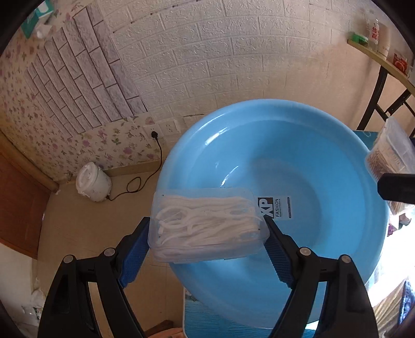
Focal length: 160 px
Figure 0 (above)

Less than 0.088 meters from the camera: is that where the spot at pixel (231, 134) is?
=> nope
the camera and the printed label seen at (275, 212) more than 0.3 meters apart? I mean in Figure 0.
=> nope
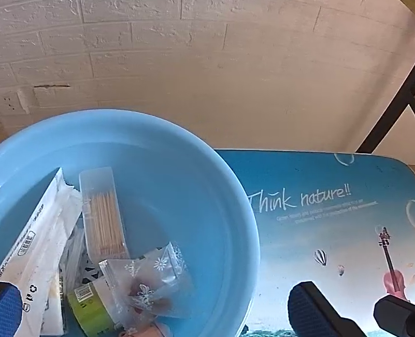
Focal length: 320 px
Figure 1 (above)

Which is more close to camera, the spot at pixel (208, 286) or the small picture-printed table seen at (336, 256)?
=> spot at pixel (208, 286)
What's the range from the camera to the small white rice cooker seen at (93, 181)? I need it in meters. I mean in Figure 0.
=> 0.83
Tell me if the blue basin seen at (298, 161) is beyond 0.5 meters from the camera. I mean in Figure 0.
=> nope
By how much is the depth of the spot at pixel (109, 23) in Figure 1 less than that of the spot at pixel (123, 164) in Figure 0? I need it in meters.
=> 0.40
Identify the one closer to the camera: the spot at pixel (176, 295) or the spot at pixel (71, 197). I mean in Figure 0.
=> spot at pixel (176, 295)
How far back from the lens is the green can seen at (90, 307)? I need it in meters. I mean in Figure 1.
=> 0.22
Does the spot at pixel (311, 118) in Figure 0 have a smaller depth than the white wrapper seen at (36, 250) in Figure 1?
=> yep
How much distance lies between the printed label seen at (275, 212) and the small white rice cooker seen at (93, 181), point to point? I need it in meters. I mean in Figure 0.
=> 1.04
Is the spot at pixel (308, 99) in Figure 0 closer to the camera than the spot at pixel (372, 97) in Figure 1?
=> yep
